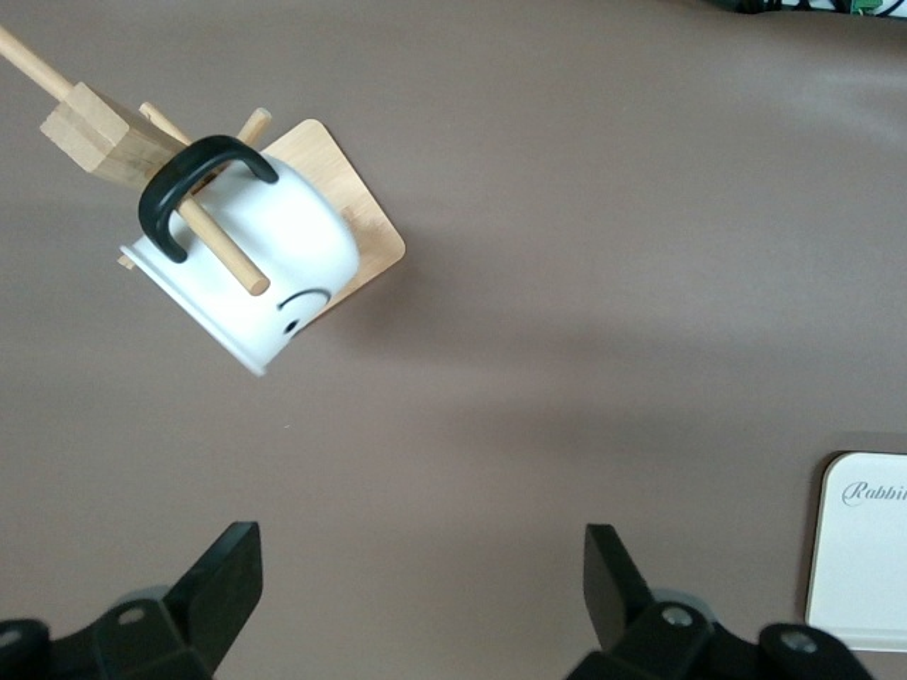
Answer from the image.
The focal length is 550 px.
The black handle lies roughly 187 millimetres from the fingertips.
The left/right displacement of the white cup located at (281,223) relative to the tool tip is 77 millimetres to the left.
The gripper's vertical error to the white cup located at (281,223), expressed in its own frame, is 113 millimetres up.
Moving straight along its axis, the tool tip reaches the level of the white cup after 117 millimetres.
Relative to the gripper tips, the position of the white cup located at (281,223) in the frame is higher.
